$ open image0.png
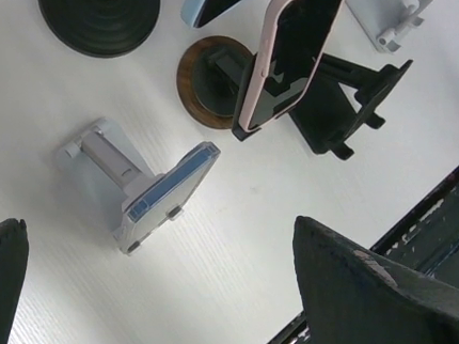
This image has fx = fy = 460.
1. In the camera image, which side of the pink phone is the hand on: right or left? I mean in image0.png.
left
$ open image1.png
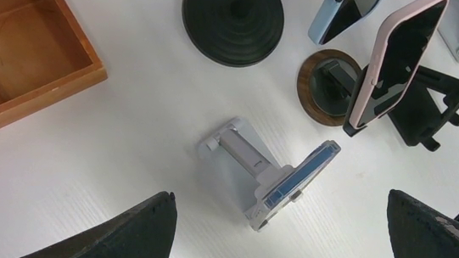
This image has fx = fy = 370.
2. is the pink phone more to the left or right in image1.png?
right
